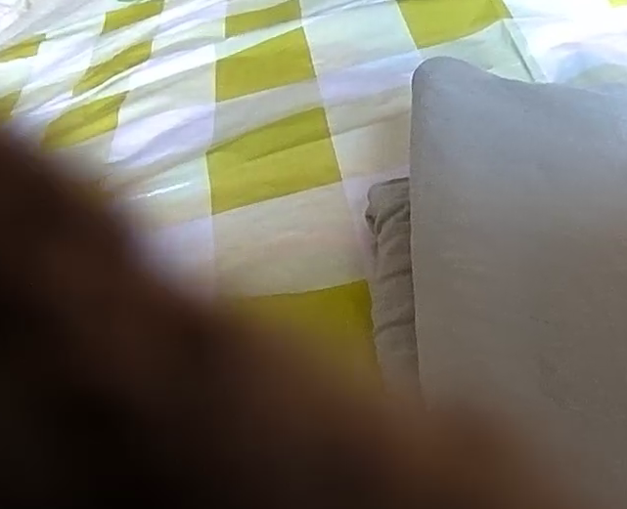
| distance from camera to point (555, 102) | 0.243 meters |
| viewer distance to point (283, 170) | 0.310 meters |
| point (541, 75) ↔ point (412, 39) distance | 0.080 meters |
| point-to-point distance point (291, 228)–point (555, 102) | 0.107 meters |
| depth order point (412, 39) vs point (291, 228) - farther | point (412, 39) |
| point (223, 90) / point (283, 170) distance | 0.109 meters |
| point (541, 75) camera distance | 0.341 meters |
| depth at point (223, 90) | 0.396 meters |
